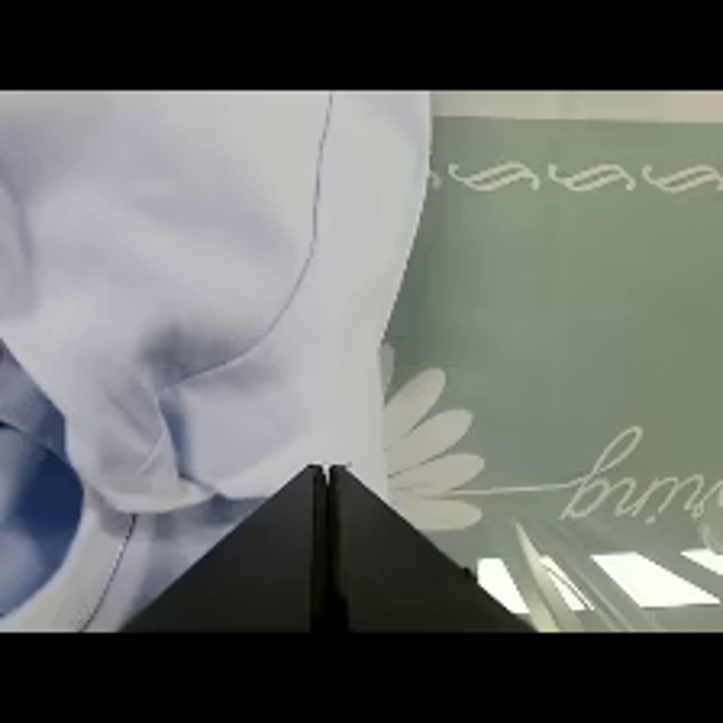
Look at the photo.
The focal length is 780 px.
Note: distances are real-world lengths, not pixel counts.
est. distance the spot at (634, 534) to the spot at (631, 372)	6.7 centimeters
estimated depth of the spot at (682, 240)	27.8 centimeters
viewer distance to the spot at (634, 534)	30.8 centimeters
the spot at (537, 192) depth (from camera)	26.4 centimeters
